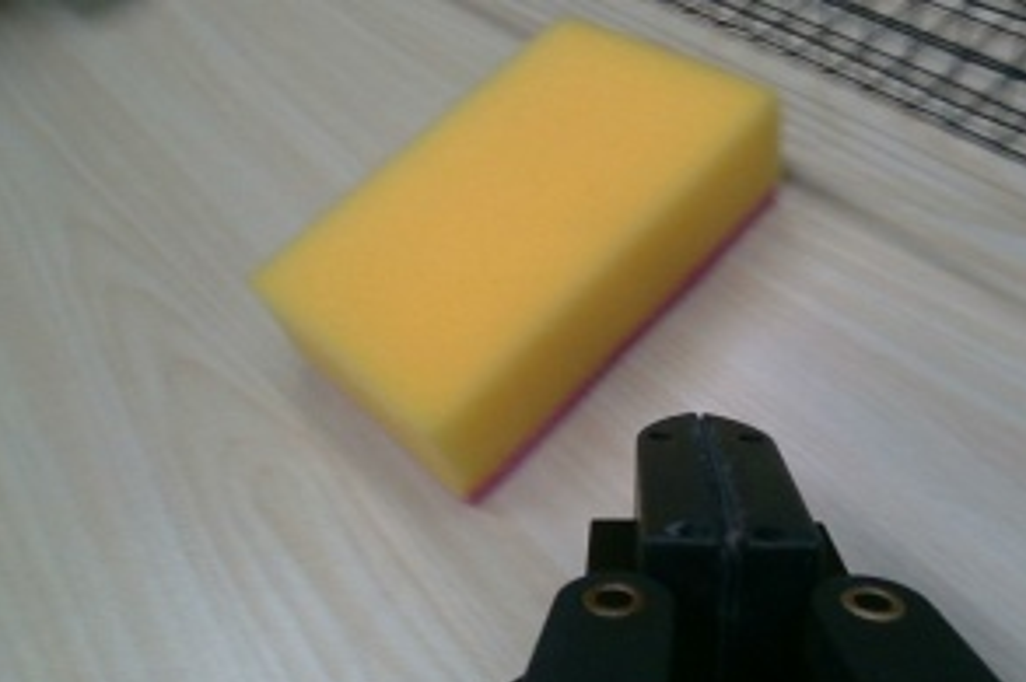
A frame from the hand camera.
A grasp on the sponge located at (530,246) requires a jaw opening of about 7.0 cm.
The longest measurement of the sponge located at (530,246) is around 10.9 cm.
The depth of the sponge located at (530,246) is 15.8 cm.
